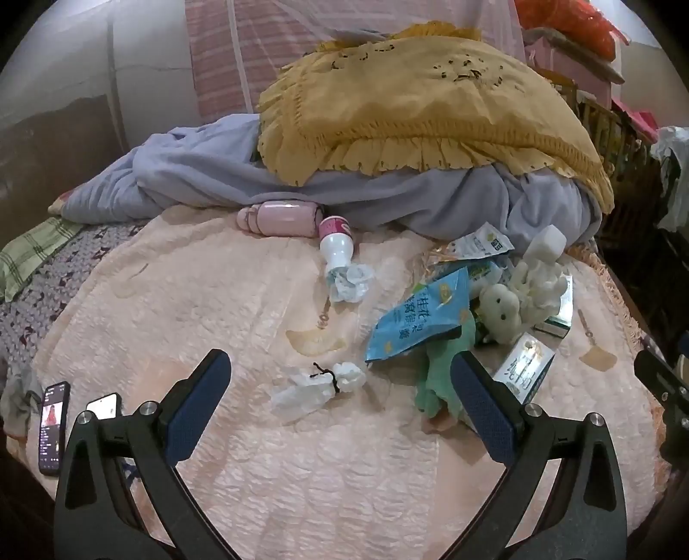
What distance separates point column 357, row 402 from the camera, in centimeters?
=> 24.2 centimeters
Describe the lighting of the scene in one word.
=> dim
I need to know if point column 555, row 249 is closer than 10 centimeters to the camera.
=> No
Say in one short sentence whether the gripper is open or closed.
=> The gripper is open.
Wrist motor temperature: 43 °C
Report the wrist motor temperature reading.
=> 43 °C
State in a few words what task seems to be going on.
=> tidying items on a bed
